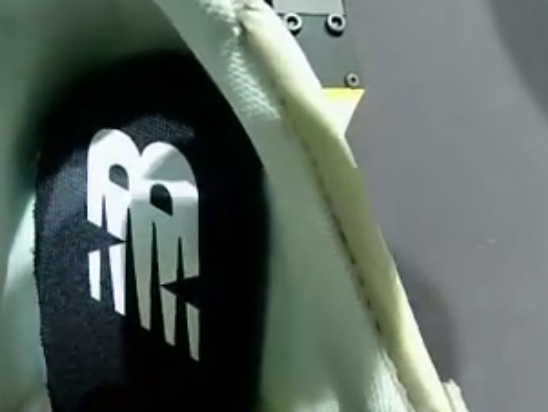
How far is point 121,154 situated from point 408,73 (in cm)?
13.5

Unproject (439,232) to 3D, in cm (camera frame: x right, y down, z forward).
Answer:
(7.0, 0.8, 15.2)

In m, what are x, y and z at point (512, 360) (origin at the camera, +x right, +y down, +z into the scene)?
(0.118, 0.064, 0.148)

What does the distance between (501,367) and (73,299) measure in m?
0.178

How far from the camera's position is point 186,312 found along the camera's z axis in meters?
0.094

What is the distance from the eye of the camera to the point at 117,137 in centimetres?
9.6

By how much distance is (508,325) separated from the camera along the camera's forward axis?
15.1cm

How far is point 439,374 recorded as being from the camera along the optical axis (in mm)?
140

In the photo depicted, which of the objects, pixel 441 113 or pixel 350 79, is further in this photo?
pixel 441 113

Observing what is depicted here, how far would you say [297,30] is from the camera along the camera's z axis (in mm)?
92

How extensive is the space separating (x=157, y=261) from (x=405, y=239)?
0.325 ft

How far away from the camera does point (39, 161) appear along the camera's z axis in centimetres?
9.3

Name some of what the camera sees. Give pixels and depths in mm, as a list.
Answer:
- black insole [152, 230]: 94 mm

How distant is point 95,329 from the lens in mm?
90

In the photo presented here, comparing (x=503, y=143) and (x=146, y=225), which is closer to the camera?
(x=146, y=225)

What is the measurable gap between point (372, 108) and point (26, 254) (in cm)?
14.0

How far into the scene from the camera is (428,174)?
15.7 cm
